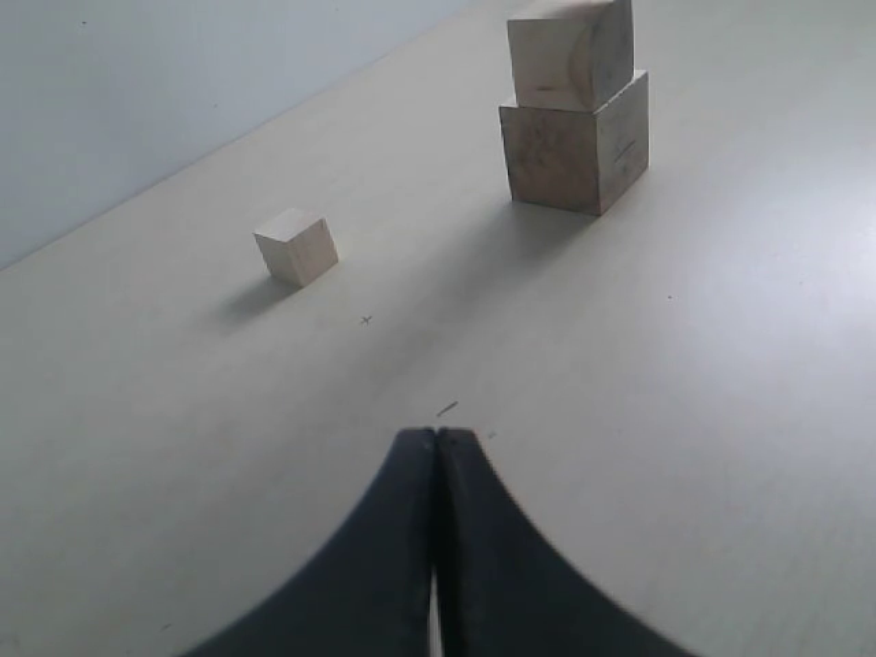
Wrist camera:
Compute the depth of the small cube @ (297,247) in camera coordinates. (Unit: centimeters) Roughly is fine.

I'd estimate 46 cm.

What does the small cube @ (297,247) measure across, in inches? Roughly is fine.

2 in

